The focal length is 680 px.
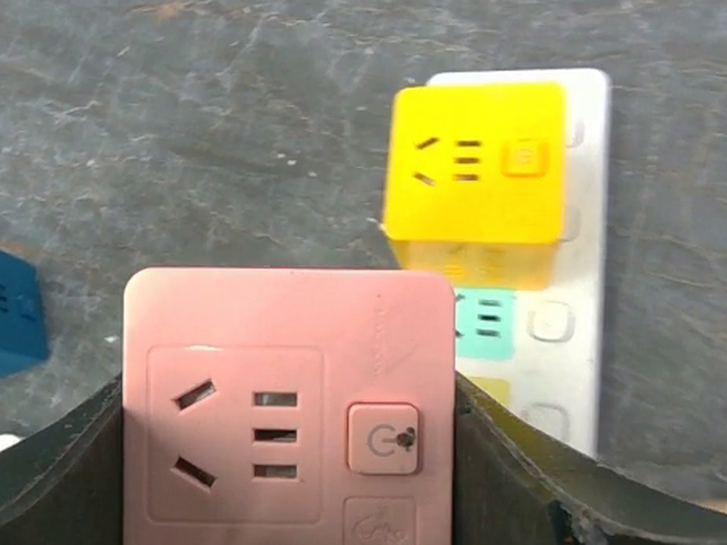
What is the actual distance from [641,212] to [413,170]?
12.7 cm

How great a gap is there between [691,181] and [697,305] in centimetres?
5.6

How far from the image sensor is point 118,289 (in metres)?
0.352

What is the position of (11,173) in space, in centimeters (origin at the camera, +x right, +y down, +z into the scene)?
(-21.0, -5.9, 38.8)

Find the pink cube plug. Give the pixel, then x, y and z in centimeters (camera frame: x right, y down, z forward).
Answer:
(288, 432), at (-1.3, 2.8, 11.6)

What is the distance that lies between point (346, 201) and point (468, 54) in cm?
9.7

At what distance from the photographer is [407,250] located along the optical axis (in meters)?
0.247

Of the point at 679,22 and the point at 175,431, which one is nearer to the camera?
the point at 175,431

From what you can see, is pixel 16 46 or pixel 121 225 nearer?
pixel 121 225

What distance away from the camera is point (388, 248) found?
13.01 inches

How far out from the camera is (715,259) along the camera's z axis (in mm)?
302

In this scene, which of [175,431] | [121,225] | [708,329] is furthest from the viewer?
[121,225]

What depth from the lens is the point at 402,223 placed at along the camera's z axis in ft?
0.778

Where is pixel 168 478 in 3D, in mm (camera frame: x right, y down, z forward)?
(-34, 36, 114)

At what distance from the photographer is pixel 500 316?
280 mm

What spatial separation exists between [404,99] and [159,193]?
170 millimetres

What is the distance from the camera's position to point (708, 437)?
28.2 cm

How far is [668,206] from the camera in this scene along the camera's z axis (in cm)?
31.2
